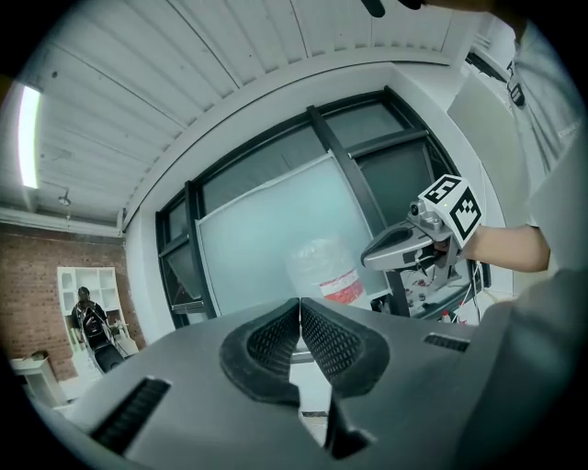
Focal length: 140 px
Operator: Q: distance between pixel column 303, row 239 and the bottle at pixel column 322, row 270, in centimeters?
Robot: 66.7cm
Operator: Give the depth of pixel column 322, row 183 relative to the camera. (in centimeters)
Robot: 111.6cm
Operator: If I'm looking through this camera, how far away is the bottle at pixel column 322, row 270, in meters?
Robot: 0.451m
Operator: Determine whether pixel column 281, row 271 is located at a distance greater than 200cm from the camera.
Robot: no
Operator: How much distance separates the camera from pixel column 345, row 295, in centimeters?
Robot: 42.9cm
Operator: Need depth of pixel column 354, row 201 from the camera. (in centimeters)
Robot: 103.1cm
